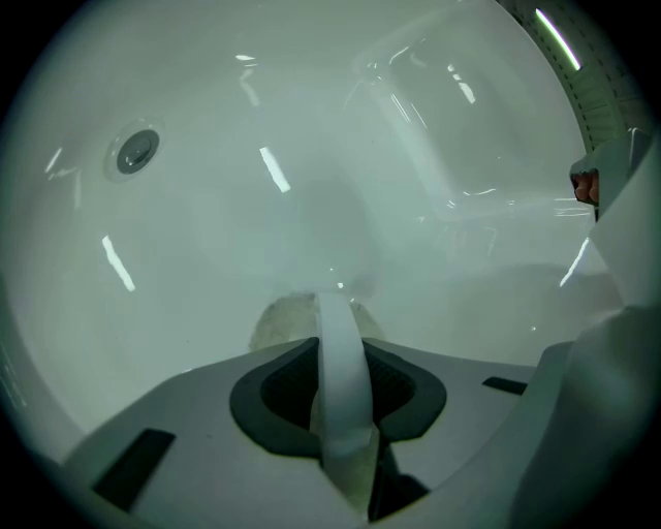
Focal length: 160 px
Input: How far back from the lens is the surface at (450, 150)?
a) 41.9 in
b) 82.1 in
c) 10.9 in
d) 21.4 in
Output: c)
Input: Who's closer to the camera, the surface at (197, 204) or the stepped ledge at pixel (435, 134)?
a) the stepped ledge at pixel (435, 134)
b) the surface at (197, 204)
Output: b)
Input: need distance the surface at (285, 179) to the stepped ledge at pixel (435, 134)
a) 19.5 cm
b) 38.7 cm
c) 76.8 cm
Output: b)
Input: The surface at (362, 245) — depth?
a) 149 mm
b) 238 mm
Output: b)
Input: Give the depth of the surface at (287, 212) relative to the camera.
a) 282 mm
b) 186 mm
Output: b)
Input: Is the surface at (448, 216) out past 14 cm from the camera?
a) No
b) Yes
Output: b)
